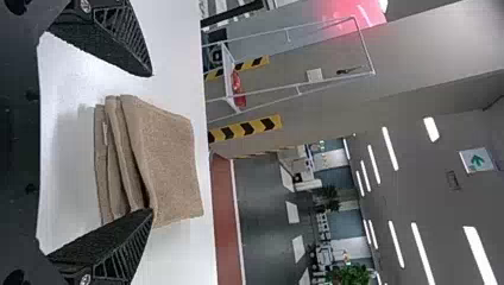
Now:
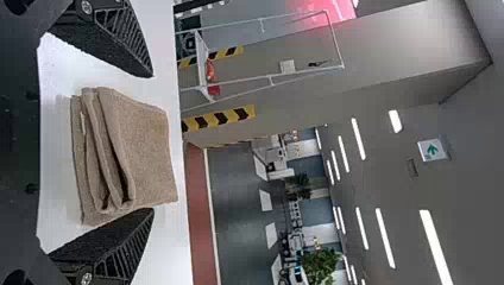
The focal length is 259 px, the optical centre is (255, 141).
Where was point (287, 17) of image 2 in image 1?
[313, 25]
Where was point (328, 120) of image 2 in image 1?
[358, 130]
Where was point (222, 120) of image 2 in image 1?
[249, 131]
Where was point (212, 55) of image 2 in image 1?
[238, 66]
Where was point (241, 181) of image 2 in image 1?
[268, 192]
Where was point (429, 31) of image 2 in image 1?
[470, 32]
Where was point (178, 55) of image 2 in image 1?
[206, 67]
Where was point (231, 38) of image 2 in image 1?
[257, 49]
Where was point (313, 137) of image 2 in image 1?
[341, 147]
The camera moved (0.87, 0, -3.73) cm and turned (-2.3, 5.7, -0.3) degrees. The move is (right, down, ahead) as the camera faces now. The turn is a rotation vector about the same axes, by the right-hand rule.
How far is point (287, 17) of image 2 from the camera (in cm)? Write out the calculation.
In image 1: (313, 25)
Lens distortion: small
Corrected for the turn = (313, 25) rotated by (2.3, -5.7, 0.3) degrees = (288, 15)
Disparity in y = 15 - 17 = -2 px, too small to triangulate
Depth by eye: about 235.4 cm
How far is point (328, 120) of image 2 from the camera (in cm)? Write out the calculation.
In image 1: (358, 130)
Lens distortion: small
Corrected for the turn = (358, 130) rotated by (2.3, -5.7, 0.3) degrees = (329, 121)
Disparity in x = 329 - 328 = 1 px, too small to triangulate
Depth by eye: about 277.9 cm
